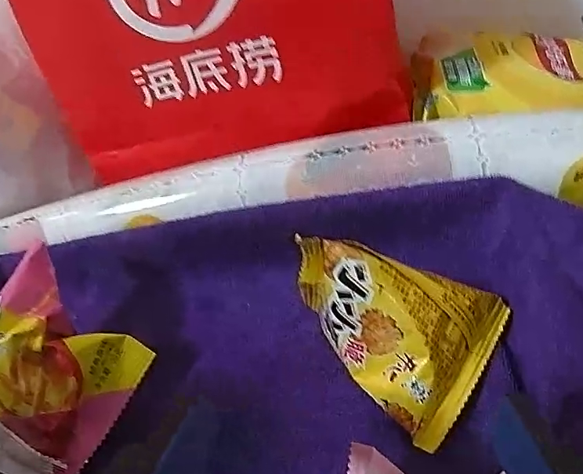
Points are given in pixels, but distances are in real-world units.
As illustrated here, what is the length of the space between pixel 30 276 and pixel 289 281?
0.420 feet

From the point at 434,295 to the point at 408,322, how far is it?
0.053 feet

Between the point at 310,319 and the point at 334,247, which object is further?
the point at 310,319

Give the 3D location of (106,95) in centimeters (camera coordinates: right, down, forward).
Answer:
(-12.3, -9.3, 29.0)

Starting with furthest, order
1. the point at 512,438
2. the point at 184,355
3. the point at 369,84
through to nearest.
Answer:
1. the point at 369,84
2. the point at 184,355
3. the point at 512,438

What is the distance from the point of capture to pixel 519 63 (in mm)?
280

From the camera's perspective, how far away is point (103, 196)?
0.280 m

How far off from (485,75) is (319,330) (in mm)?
190

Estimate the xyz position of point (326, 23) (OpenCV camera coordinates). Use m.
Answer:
(0.016, -0.112, 0.237)

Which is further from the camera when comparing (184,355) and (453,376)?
(184,355)

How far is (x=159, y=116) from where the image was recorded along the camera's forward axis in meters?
0.297

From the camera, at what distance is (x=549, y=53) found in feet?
0.929

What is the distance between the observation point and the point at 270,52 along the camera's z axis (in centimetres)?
25.3

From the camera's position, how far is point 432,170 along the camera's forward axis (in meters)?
0.228

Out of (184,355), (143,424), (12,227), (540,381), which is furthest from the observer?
(12,227)

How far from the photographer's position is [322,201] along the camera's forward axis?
0.782 feet

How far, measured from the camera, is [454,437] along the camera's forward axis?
16.1 centimetres

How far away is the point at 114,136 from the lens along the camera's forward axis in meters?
0.313

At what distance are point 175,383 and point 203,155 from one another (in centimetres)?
15.2

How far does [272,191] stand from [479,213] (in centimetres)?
10.4

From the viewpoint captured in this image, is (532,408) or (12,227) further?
(12,227)

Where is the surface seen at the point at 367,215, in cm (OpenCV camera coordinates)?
(3.7, -1.1, 23.3)

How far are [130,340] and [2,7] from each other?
1.121 ft
